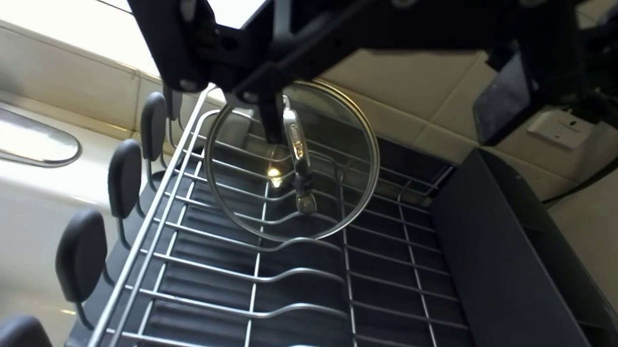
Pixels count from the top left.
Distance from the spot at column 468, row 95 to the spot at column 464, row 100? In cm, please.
0.8 cm

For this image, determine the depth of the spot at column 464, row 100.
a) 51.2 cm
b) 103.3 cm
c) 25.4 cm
a)

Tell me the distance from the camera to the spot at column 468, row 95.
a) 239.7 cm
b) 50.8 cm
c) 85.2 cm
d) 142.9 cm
b)

